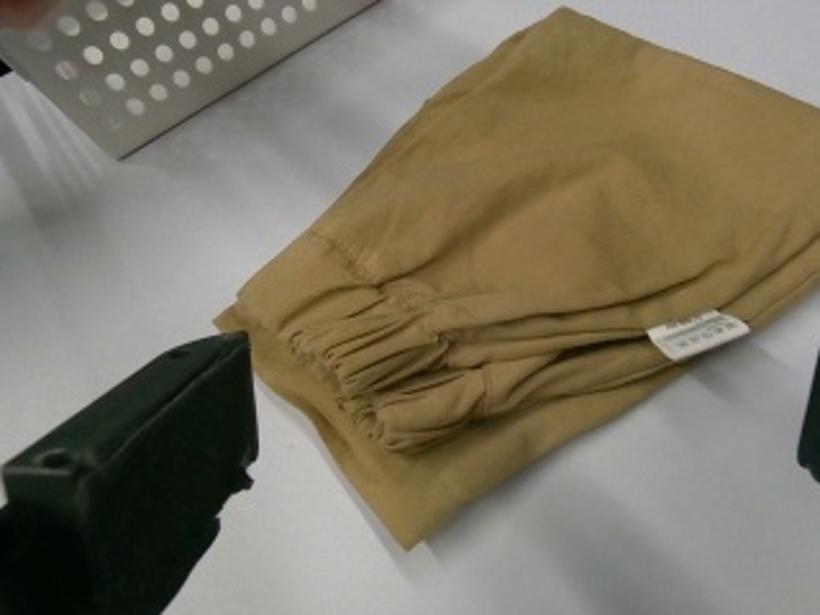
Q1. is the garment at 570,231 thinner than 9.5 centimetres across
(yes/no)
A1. No

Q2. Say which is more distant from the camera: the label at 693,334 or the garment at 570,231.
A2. The garment

